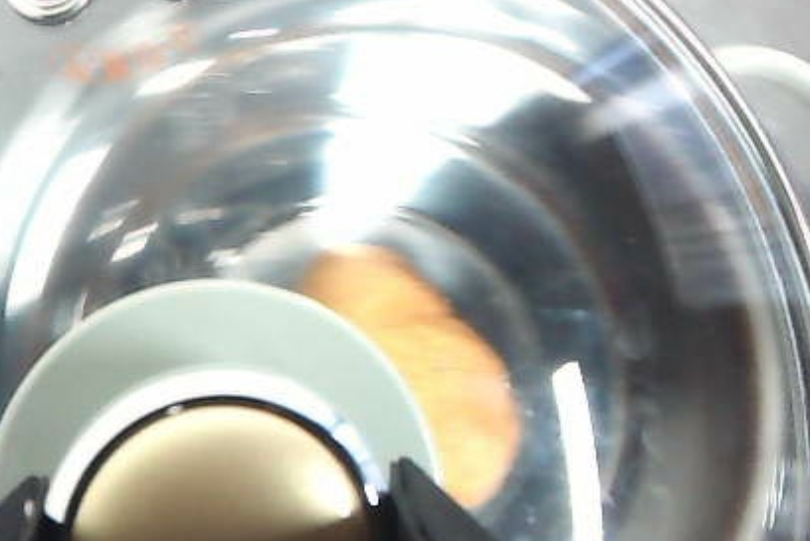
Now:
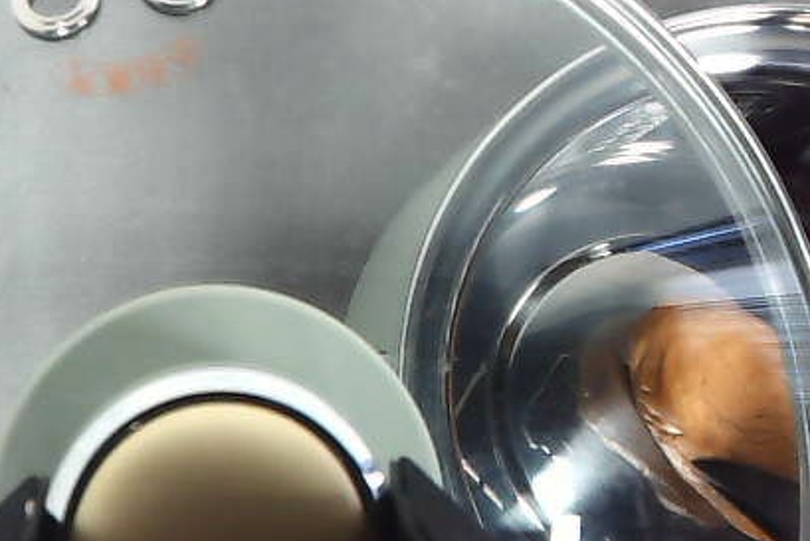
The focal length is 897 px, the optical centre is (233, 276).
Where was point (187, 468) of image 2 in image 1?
moved
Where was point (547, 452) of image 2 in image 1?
hidden
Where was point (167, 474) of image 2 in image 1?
moved
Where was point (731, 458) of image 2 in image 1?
hidden
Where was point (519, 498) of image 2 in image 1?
hidden
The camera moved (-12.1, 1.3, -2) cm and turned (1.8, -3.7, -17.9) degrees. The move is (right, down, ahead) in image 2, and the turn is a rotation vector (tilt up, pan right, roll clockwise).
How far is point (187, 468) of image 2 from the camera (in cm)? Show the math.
Match in image 1: it moved, so can't triangulate
Estimated depth ≈ 9.2 cm
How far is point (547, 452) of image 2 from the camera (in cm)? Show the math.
Match in image 1: hidden, so can't triangulate
Estimated depth ≈ 35.3 cm
